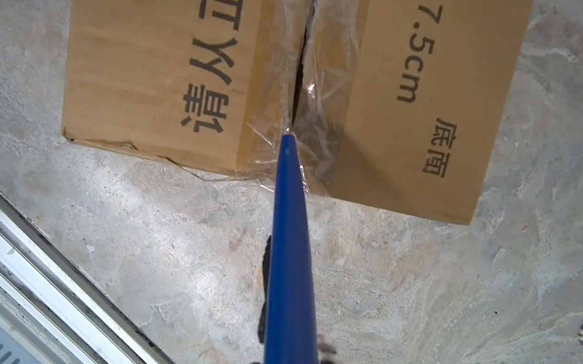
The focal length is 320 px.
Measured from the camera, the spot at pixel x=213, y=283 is 346 millimetres away.
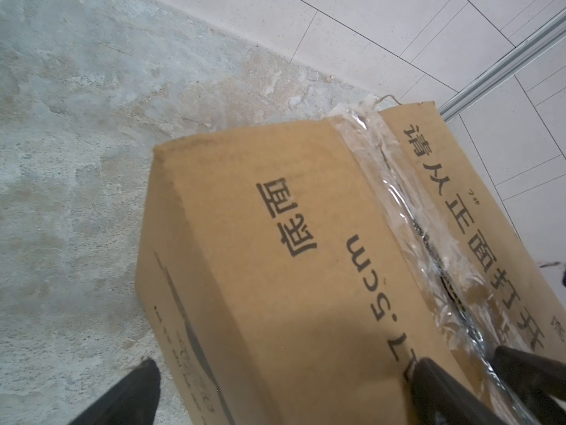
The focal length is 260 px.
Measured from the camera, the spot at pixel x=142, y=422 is 80 millimetres away.
